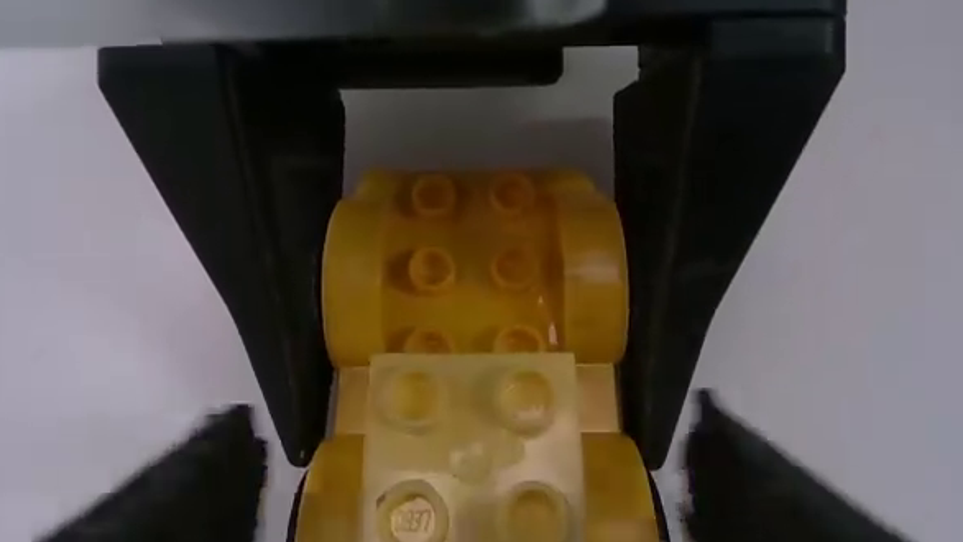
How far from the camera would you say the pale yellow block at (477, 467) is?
About 4 inches
